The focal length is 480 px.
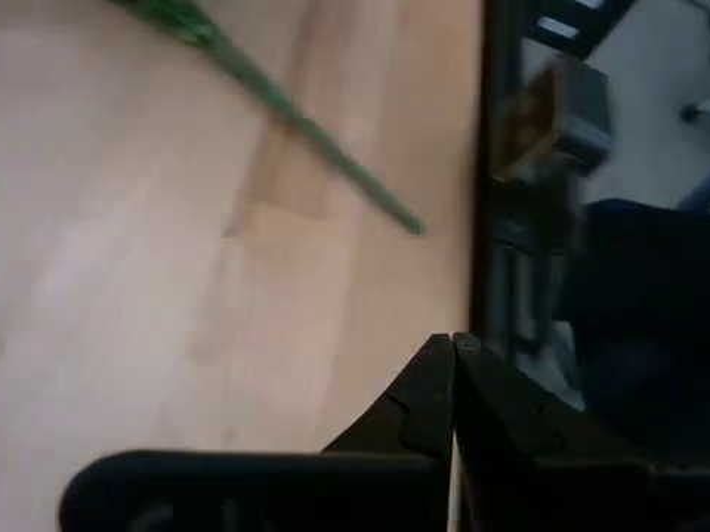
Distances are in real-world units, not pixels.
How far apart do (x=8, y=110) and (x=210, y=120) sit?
0.065 metres

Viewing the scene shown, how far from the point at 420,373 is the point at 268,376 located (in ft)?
0.285

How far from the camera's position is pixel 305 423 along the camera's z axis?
0.501 feet

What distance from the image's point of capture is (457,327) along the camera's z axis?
18.4cm

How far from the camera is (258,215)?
0.181 meters

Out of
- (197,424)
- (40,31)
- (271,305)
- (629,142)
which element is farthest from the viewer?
(629,142)

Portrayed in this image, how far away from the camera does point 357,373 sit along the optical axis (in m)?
0.165

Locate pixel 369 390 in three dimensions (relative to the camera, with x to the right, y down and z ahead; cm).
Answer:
(0.5, 4.3, 16.3)

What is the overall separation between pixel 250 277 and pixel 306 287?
20 millimetres

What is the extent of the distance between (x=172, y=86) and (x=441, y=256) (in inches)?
5.00

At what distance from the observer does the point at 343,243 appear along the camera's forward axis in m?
0.186

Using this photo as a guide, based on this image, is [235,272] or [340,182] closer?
[235,272]

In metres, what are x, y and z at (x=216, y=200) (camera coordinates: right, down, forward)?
(-0.050, -0.024, 0.178)

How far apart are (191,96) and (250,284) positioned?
0.083 meters

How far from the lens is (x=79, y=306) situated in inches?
5.91

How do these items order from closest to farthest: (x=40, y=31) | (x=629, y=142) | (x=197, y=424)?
(x=197, y=424)
(x=40, y=31)
(x=629, y=142)

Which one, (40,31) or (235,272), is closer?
(235,272)

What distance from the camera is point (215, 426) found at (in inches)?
5.72

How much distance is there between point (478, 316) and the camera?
18.8 centimetres

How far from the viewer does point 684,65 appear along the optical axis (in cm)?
197.6

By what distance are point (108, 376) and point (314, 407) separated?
2.41 inches

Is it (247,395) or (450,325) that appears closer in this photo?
(247,395)

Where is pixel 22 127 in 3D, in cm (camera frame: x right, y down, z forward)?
(-11.2, -4.7, 17.0)
